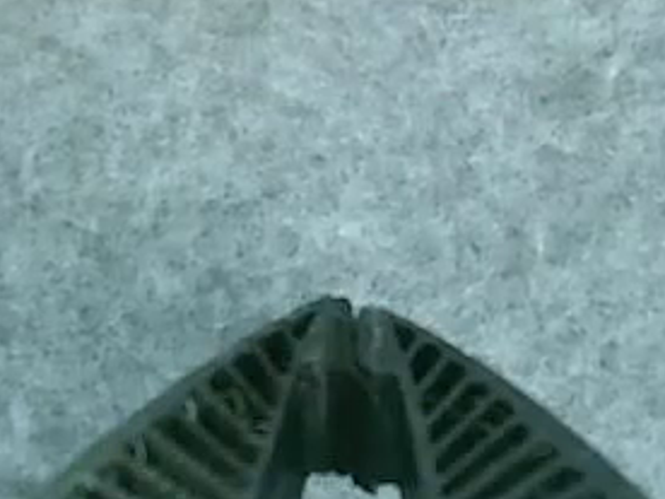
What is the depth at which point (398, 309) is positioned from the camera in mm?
171

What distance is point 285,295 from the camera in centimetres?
17.4

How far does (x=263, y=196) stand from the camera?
179mm

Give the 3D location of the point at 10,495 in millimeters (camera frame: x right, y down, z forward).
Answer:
(-48, 37, 175)

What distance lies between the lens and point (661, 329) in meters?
0.164

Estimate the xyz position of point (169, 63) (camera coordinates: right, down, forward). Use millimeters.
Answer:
(-28, -32, 187)

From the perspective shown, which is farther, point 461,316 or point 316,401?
point 461,316

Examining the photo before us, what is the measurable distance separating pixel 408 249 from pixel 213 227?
0.105ft

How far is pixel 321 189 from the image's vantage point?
17.8 cm

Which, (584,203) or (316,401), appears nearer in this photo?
(316,401)

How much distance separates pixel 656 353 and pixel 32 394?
0.096 meters

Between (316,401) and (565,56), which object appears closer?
(316,401)

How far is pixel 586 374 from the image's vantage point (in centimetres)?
16.5

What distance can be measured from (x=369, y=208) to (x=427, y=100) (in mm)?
21

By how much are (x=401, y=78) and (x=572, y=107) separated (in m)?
0.029

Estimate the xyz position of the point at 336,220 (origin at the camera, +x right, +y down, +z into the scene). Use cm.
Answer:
(0.1, -0.5, 17.6)

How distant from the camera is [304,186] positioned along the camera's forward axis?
17.8 centimetres

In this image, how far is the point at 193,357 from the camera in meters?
0.174

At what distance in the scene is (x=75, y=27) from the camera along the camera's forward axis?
0.192 metres

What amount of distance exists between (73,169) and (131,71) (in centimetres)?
1.9
